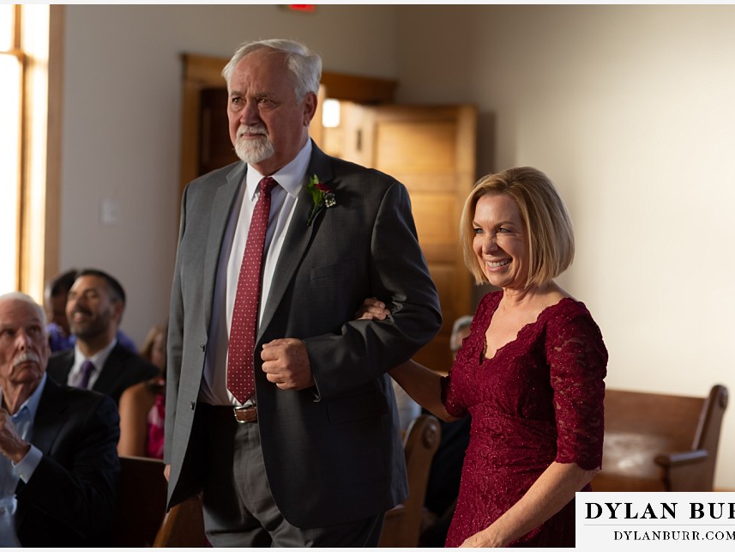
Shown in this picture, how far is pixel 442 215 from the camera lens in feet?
25.4

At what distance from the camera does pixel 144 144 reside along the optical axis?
22.8 feet

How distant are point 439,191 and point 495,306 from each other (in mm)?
5711

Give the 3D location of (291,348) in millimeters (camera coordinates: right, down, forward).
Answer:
(-157, 150, 2134)

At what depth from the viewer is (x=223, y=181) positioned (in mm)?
2447

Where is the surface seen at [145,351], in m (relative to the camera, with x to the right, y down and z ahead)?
(-1.20, 0.41, 5.61)

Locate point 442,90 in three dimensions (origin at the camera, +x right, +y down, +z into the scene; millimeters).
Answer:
(588, -1443, 8090)

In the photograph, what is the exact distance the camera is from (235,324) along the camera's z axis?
88.8 inches

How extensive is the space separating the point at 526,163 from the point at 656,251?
1.26m

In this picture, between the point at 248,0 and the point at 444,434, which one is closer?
the point at 444,434

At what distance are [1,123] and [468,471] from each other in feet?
17.2

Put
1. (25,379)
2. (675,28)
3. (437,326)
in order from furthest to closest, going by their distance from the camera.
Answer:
(675,28) → (25,379) → (437,326)

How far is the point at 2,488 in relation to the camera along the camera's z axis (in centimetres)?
280

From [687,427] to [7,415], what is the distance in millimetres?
3039

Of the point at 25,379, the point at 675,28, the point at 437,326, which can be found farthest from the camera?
the point at 675,28

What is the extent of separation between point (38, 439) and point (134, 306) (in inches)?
163

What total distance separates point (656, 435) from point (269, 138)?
2928 millimetres

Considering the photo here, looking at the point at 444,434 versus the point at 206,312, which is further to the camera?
the point at 444,434

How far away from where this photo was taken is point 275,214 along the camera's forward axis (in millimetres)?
2329

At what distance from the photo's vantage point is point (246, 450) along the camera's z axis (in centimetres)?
226

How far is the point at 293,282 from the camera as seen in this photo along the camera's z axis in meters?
2.22

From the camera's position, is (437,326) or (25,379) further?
(25,379)

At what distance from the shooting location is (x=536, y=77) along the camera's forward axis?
756 cm
